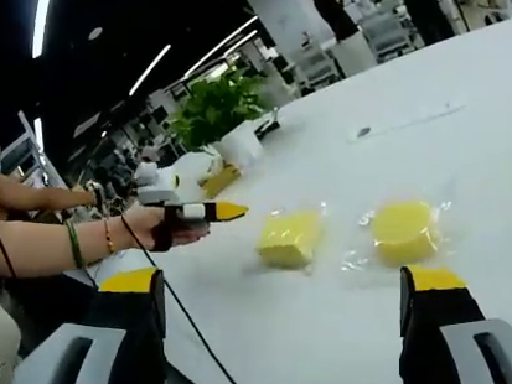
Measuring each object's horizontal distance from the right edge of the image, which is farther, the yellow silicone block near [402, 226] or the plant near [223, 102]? The plant.
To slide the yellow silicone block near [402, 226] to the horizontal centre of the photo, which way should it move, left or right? Left.
